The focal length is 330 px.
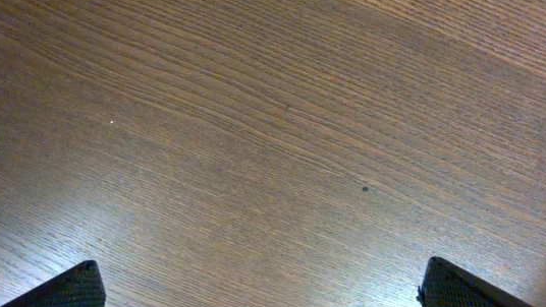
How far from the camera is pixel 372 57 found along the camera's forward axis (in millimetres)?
210

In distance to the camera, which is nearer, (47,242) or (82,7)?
(82,7)

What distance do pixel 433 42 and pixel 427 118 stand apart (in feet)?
0.154

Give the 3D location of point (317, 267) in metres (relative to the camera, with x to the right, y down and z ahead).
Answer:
(0.032, 0.083, 0.237)

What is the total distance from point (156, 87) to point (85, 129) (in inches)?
2.38

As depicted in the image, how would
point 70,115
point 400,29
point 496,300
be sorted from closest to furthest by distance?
1. point 496,300
2. point 400,29
3. point 70,115

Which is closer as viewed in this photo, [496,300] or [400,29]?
[496,300]

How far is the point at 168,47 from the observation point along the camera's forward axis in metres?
0.216

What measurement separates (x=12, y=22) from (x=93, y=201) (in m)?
0.132

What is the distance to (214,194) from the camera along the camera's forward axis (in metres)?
0.231

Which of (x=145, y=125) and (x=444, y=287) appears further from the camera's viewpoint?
(x=145, y=125)

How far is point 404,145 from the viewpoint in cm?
21.8

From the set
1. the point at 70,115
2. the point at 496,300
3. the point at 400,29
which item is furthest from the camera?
the point at 70,115

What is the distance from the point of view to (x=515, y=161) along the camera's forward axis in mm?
216

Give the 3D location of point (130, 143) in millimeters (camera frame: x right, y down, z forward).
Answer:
(-99, -7, 228)

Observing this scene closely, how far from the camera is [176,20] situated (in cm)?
21.3

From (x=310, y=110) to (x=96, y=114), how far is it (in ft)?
0.481

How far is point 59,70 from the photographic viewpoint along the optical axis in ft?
0.729

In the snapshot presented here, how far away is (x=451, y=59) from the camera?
20.8cm

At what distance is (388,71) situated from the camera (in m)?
0.211

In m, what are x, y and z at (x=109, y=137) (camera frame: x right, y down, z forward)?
(-0.114, -0.011, 0.228)

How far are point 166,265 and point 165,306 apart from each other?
35 mm

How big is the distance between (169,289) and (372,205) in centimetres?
16.2
